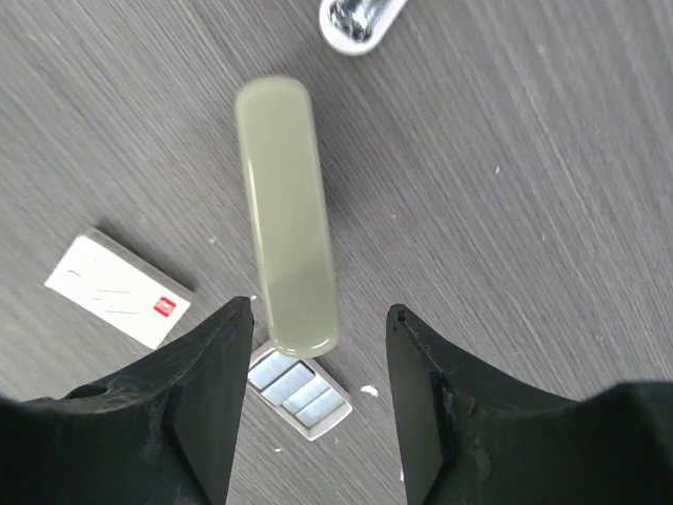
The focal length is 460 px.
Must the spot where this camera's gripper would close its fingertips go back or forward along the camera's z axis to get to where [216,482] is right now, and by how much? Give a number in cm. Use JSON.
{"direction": "back", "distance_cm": 5.0}

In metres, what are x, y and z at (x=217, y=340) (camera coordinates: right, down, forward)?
(-0.027, 0.019, 0.100)

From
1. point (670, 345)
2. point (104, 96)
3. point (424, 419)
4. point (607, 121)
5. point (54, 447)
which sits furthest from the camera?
point (670, 345)

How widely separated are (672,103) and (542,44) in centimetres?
7.3

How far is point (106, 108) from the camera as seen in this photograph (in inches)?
7.42

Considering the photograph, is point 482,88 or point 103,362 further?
point 103,362

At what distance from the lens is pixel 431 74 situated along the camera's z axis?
0.20 m

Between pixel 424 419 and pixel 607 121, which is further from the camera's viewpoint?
pixel 607 121

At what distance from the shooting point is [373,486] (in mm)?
274

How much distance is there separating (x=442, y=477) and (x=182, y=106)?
175 mm

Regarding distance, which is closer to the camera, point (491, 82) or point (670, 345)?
point (491, 82)

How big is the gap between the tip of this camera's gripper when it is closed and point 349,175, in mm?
81

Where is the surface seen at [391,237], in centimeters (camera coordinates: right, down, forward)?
(2.7, -0.7, 22.2)

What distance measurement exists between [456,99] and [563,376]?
169 millimetres

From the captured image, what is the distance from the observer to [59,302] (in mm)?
214

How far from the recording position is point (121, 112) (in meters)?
0.19

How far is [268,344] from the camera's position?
227 millimetres

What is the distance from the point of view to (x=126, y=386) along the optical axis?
0.238 ft

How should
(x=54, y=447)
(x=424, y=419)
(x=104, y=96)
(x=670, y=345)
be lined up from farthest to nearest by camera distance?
(x=670, y=345), (x=104, y=96), (x=424, y=419), (x=54, y=447)

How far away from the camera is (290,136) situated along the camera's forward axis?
0.538 ft

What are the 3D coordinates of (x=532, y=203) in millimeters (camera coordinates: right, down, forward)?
(96, -24, 224)

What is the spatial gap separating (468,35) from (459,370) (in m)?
0.16

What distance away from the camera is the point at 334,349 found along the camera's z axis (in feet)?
0.79

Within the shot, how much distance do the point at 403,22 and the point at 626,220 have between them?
0.15m

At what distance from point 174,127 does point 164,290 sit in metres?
0.07

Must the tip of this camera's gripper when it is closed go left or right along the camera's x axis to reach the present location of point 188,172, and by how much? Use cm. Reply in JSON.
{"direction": "left", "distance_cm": 5.9}

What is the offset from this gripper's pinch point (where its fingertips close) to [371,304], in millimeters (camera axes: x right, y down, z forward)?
(24, 9, 84)
